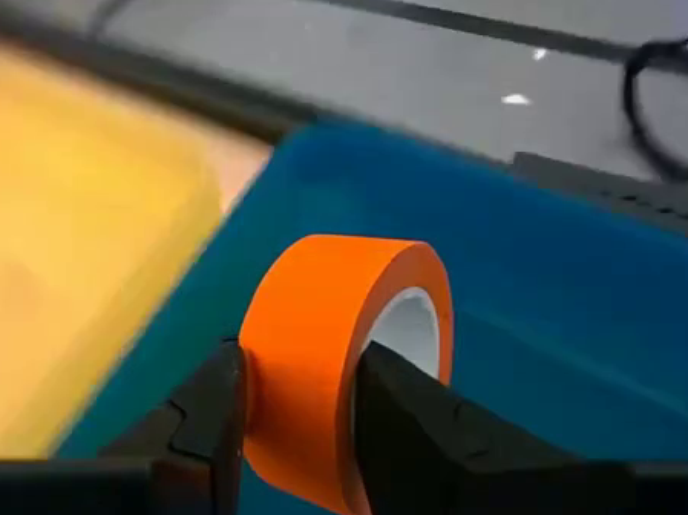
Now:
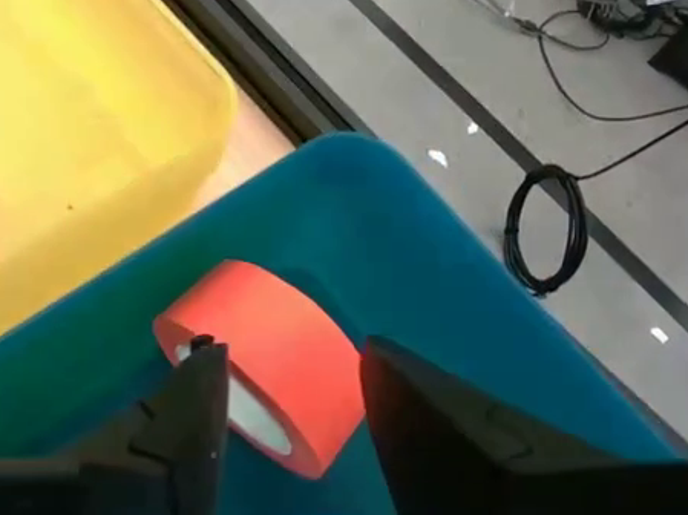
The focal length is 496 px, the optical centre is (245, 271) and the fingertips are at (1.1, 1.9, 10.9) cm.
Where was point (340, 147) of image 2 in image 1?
[307, 140]
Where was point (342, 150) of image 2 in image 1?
[311, 142]
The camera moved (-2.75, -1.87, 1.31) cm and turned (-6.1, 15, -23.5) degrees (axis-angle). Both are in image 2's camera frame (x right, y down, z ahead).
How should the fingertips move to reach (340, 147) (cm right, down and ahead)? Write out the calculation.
In image 1: (307, 140)
Lens distortion: small
Without the rotation = (307, 140) rotated by (6.1, -15, 23.5) degrees = (239, 95)
Parallax in x = 239 - 340 = -101 px
Pixels from centre = 239 - 245 = -6 px
Depth = (focal length * move right - pixels from centre * move ahead) / parallax = (496 * (-2.75) - (-6) * 1.31) / (-101) = (-1364 - (-7.86)) / (-101) = -1356.14 / (-101) = 13.4 cm
Right of the camera = (x - centre x) * depth / focal length = (340 - 245) * 13.4 / 496 = 2.6 cm
Down from the camera = (y - centre y) * depth / focal length = (147 - 271) * 13.4 / 496 = -3.4 cm
Offset = (right, down, depth) - fingertips = (2.6, -3.4, 13.4) - (1.1, 1.9, 10.9) = (1.5, -5.3, 2.5) cm
Would closing now pinch that exact spot? no
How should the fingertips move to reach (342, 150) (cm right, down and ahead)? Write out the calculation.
In image 1: (311, 142)
Lens distortion: small
Without the rotation = (311, 142) rotated by (6.1, -15, 23.5) degrees = (242, 99)
Parallax in x = 242 - 342 = -100 px
Pixels from centre = 242 - 245 = -3 px
Depth = (focal length * move right - pixels from centre * move ahead) / parallax = (496 * (-2.75) - (-3) * 1.31) / (-100) = (-1364 - (-3.93)) / (-100) = -1360.07 / (-100) = 13.6 cm
Right of the camera = (x - centre x) * depth / focal length = (342 - 245) * 13.6 / 496 = 2.7 cm
Down from the camera = (y - centre y) * depth / focal length = (150 - 271) * 13.6 / 496 = -3.3 cm
Offset = (right, down, depth) - fingertips = (2.7, -3.3, 13.6) - (1.1, 1.9, 10.9) = (1.6, -5.2, 2.7) cm
Would closing now pinch that exact spot? no
